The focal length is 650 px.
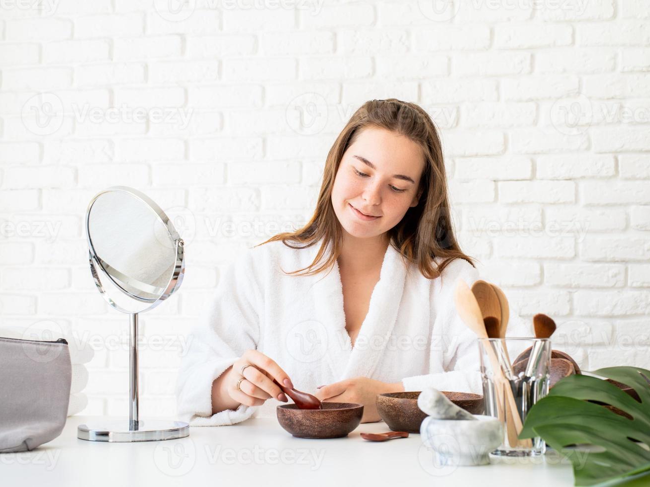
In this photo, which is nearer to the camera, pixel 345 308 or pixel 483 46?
pixel 345 308

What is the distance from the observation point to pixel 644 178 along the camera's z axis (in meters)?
1.93

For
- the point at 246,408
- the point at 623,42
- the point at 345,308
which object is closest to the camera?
the point at 246,408

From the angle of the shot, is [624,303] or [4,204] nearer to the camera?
[624,303]

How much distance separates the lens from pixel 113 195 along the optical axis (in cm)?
101

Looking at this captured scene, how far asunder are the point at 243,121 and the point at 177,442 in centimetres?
139

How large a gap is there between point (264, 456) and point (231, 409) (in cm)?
35

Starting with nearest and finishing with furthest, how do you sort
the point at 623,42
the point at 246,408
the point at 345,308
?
the point at 246,408, the point at 345,308, the point at 623,42

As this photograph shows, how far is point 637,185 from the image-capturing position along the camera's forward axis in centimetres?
192

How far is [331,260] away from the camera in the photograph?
160 centimetres

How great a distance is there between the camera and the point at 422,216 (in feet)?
5.36

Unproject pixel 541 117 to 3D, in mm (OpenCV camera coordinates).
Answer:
(664, -388, 1980)

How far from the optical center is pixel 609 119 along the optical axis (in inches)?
76.9

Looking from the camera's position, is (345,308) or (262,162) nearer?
(345,308)

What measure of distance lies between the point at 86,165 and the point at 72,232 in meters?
0.23

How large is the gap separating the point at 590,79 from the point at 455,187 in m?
0.53

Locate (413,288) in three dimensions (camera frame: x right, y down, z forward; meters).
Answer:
(0.22, 0.11, 1.62)

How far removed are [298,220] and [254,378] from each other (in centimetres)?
107

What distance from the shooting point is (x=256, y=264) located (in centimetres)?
159

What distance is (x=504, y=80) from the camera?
6.58ft

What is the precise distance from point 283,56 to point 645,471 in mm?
1789

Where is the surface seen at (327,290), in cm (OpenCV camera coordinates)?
(1, 11, 157)

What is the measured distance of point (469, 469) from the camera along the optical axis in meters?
0.71
